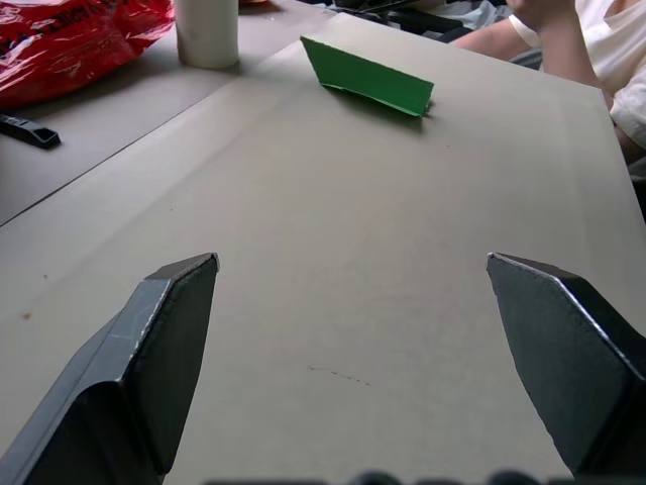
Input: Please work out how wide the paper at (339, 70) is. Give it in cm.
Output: Approximately 3.2 cm
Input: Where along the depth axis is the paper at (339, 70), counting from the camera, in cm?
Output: Approximately 39.5 cm
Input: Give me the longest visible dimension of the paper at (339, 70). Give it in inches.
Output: Approximately 5.0 in
